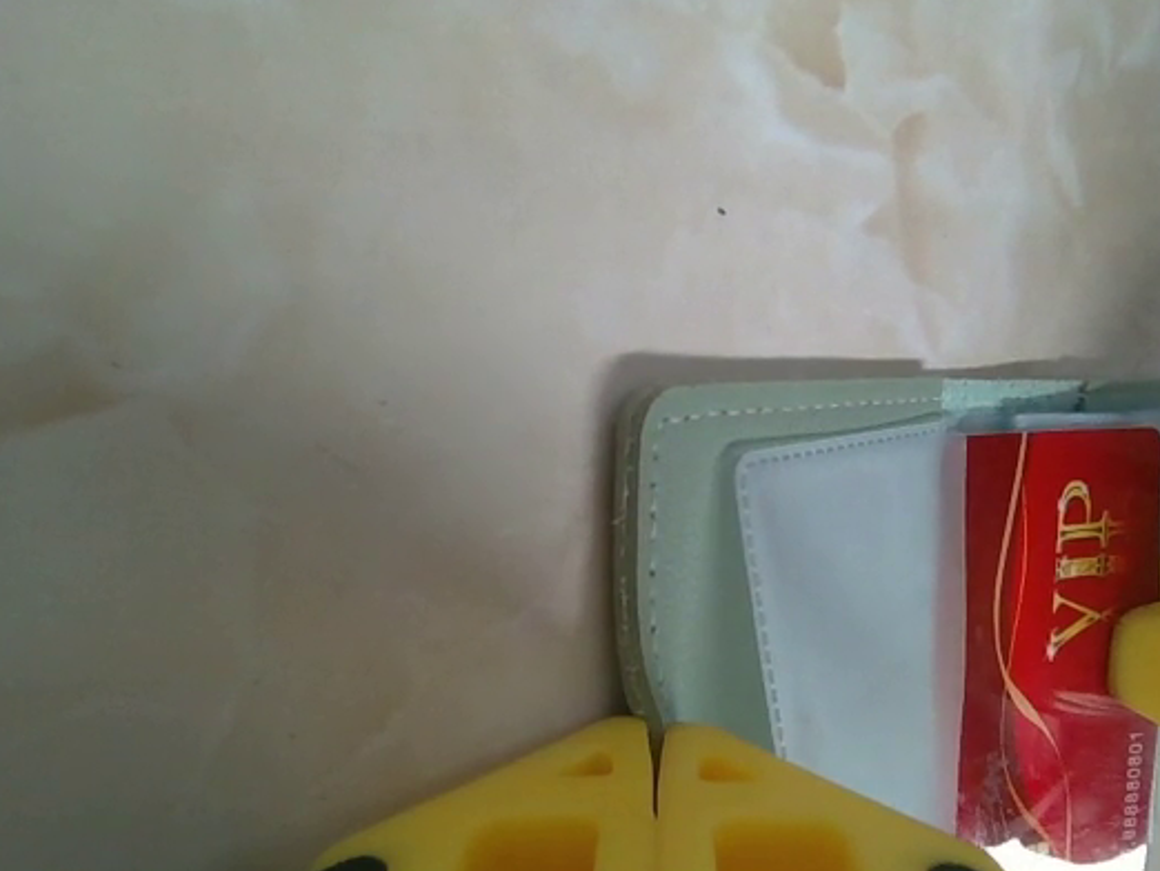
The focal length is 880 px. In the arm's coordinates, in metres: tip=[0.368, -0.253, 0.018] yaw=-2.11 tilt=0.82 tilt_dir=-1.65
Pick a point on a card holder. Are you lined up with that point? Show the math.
Card holder: at (698, 554)
Going straight down, the gripper lands at: (638, 758)
Gap right in the image ≈ 0.005 m
Gap up in the image ≈ 0.023 m
Image right, in the arm's axes = (cos(yaw), sin(yaw)) = (cos(-2.11), sin(-2.11)) = (-0.513, -0.858)
Image up, in the arm's axes = (-sin(yaw), cos(yaw)) = (0.858, -0.513)
Move = gap right × image right + gap up × image up = 0.005 × (-0.513, -0.858) + 0.023 × (0.858, -0.513) = (0.017, -0.016) m
Target = tip + move = (0.368, -0.253) + (0.017, -0.016) = (0.385, -0.269) m
Distance to move = √(0.017² + (-0.016)²) = 0.023 m
Lined up (within 0.02 m)? 0.023 ≥ 0.02, so no
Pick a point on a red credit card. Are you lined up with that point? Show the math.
Red credit card: at (1058, 643)
Going straight down, the gripper lands at: (638, 758)
Gap right in the image ≈ 0.080 m
Gap up in the image ≈ -0.003 m
Image right, in the arm's axes = (cos(yaw), sin(yaw)) = (cos(-2.11), sin(-2.11)) = (-0.513, -0.858)
Image up, in the arm's axes = (-sin(yaw), cos(yaw)) = (0.858, -0.513)
Move = gap right × image right + gap up × image up = 0.080 × (-0.513, -0.858) + (-0.003) × (0.858, -0.513) = (-0.044, -0.067) m
Target = tip + move = (0.368, -0.253) + (-0.044, -0.067) = (0.324, -0.320) m
Distance to move = √((-0.044)² + (-0.067)²) = 0.080 m
Lined up (within 0.02 m)? 0.080 ≥ 0.02, so no
